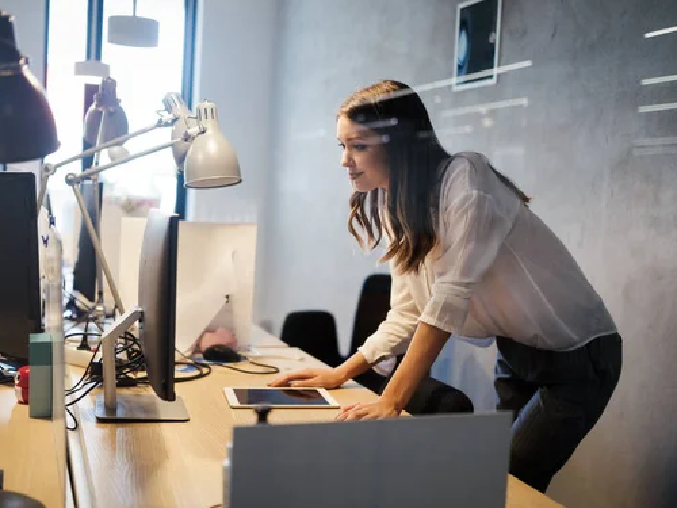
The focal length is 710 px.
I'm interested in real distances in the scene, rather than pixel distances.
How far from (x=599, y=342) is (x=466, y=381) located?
48.0 inches

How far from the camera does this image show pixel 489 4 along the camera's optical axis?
2.71 m

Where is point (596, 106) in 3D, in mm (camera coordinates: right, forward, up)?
(794, 2218, 455)

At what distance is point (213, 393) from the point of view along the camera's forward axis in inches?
66.9

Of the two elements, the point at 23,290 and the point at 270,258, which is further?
the point at 270,258

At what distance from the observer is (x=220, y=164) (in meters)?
1.75

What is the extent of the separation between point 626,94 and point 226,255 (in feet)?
4.16

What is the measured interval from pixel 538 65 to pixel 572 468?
1.34 m

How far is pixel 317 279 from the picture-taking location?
14.2 ft

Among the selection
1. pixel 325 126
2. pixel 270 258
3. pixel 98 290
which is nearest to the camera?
pixel 98 290

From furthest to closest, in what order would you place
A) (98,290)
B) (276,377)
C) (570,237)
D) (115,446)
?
(98,290), (570,237), (276,377), (115,446)

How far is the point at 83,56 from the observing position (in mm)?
4004

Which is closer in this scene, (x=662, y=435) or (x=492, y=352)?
(x=662, y=435)

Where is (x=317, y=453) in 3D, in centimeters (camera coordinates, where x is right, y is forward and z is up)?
(-2, 74, -21)

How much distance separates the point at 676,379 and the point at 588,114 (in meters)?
0.84

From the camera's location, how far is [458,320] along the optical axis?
4.89ft

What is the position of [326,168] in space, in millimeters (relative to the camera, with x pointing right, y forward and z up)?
(-68, 4199, 502)

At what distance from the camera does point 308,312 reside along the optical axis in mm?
2931

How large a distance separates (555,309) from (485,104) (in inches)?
51.2

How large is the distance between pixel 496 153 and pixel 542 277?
3.68 feet

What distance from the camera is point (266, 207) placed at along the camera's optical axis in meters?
5.11

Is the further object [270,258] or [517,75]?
[270,258]

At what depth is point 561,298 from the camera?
64.9 inches
